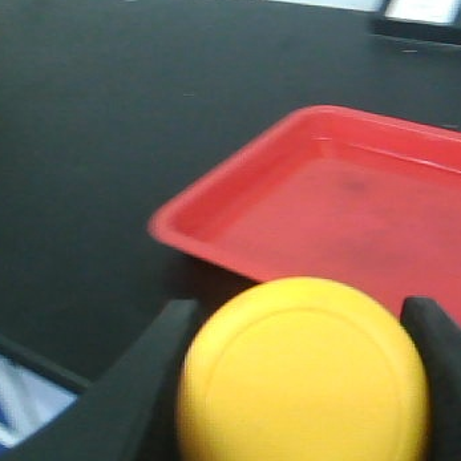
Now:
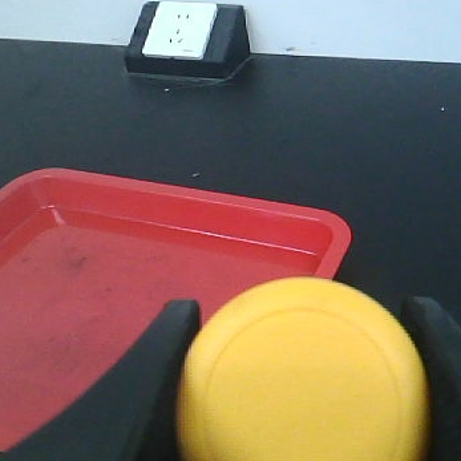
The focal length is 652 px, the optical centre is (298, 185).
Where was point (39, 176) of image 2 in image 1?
[317, 110]
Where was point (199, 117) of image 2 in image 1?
[447, 78]
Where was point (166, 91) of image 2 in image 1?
[409, 52]
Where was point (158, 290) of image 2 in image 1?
[435, 216]
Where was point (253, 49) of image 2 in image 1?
out of view
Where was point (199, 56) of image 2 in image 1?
[446, 22]
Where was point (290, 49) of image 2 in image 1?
out of view
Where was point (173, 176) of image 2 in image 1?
[430, 125]
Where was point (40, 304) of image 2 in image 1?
[330, 214]
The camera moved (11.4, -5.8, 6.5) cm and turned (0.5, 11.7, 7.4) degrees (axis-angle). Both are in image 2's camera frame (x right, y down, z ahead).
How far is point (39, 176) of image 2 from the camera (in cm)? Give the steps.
In image 1: (317, 110)
Lens distortion: small
With the camera's turn undone = (317, 110) rotated by (-0.5, -11.7, -7.4) degrees = (173, 121)
Parallax in x = 173 - 39 = 134 px
Pixels from centre = 173 - 298 = -125 px
Depth = (focal length · move right - pixels from centre · move ahead) / parallax = (652 · 11.4 - (-125) · 6.5) / 134 = (7432.8 - (-812.5)) / 134 = 8245.3 / 134 = 61.5 cm
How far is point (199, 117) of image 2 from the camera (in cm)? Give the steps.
In image 1: (447, 78)
Lens distortion: small
With the camera's turn undone = (447, 78) rotated by (-0.5, -11.7, -7.4) degrees = (297, 77)
Parallax in x = 297 - 199 = 98 px
Pixels from centre = 297 - 298 = -1 px
Depth = (focal length · move right - pixels from centre · move ahead) / parallax = (652 · 11.4 - (-1) · 6.5) / 98 = (7432.8 - (-6.5)) / 98 = 7439.3 / 98 = 75.9 cm
